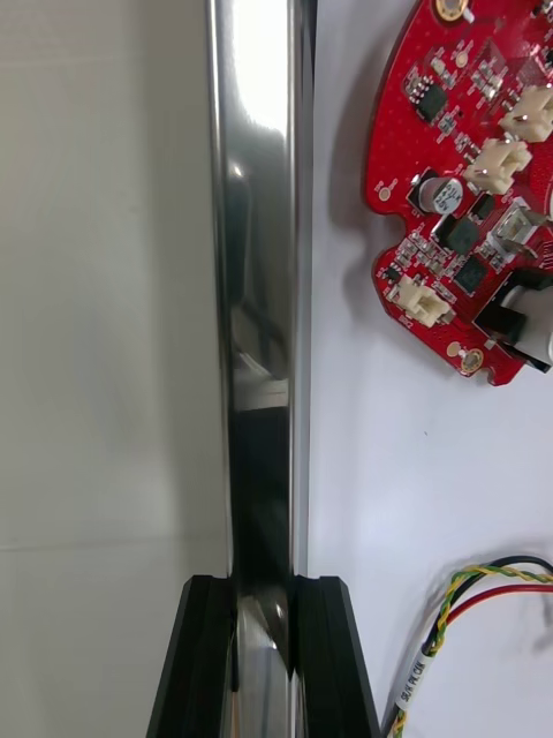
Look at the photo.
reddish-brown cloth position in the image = No reddish-brown cloth visible
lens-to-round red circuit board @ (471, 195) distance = 100mm
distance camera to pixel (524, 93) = 94mm
